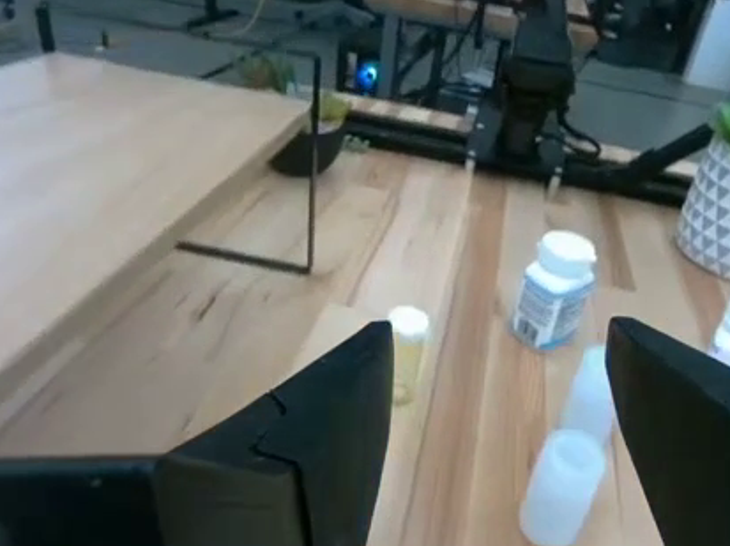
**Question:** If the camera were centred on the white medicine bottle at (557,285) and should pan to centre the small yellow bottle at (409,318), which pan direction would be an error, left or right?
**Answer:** right

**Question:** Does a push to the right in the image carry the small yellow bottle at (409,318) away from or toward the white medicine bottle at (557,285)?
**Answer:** toward

